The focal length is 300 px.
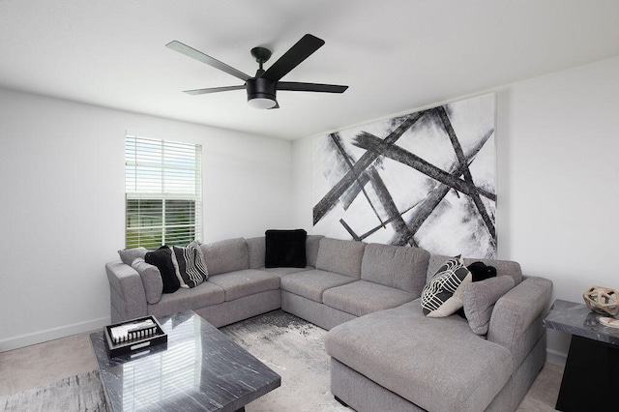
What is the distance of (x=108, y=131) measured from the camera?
341cm

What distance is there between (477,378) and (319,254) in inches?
105

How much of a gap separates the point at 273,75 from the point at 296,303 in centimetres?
252

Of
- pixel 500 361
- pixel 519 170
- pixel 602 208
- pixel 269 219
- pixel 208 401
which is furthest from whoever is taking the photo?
pixel 269 219

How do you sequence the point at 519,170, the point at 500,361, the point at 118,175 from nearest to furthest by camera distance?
the point at 500,361, the point at 519,170, the point at 118,175

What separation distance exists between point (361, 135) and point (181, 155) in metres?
2.42

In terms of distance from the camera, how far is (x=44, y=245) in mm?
3039

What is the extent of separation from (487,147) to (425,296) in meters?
1.58

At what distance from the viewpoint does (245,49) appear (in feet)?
7.04

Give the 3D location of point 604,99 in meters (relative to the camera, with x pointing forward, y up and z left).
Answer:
(2.31, 0.82, -2.28)

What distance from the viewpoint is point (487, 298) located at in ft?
6.55

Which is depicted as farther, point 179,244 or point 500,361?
point 179,244

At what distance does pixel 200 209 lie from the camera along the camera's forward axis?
163 inches

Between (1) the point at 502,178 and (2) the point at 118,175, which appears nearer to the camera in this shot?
(1) the point at 502,178

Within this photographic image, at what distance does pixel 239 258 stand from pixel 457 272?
2.70 meters

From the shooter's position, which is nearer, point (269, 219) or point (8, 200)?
point (8, 200)

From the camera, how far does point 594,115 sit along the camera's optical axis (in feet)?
7.74

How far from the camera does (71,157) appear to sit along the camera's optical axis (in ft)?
10.4

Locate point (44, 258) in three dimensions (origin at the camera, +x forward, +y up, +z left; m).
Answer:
(3.04, -0.53, 2.69)

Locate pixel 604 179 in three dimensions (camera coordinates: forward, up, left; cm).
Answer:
(231, 21, -228)

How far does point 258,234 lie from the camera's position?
4.80 meters

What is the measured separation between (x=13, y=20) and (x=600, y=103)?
407cm

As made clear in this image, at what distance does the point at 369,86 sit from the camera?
2.84m
